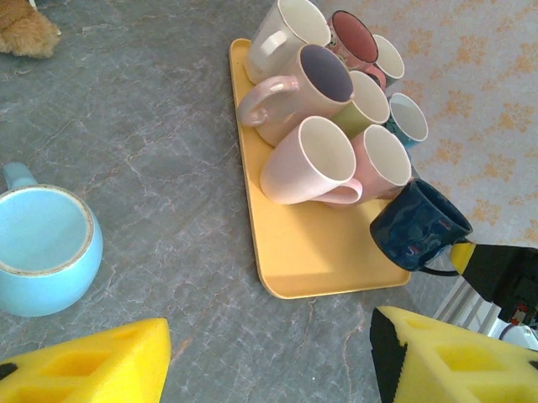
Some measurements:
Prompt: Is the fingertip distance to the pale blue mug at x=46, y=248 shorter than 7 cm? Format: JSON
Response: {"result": false}

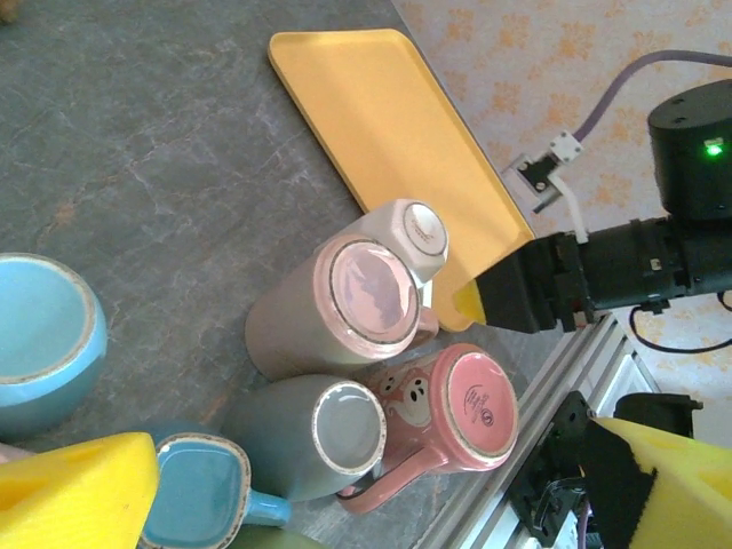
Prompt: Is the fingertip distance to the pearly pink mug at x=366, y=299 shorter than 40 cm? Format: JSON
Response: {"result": true}

